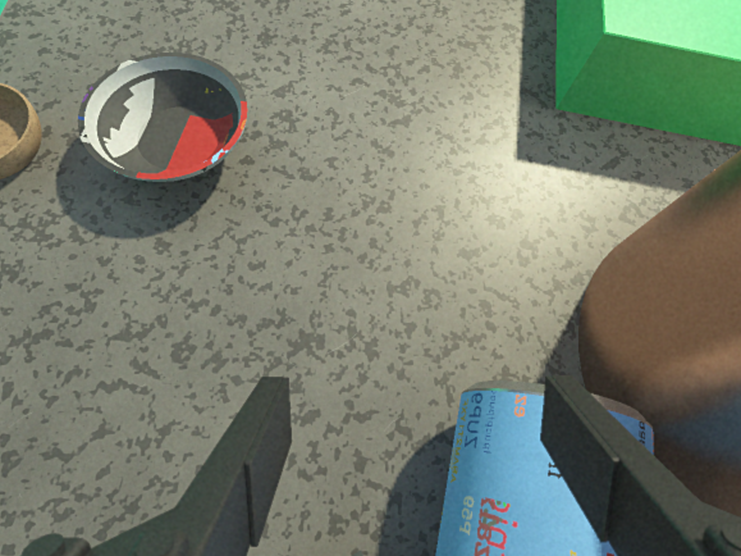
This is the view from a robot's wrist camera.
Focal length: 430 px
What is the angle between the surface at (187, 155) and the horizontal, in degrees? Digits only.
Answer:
0
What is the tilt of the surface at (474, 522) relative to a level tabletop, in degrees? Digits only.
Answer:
58
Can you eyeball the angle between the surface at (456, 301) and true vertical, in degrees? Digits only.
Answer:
90
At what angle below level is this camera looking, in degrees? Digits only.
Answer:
69
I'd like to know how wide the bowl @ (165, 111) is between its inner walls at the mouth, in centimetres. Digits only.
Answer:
7.9
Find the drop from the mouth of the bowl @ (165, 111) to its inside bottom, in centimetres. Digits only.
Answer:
2.1
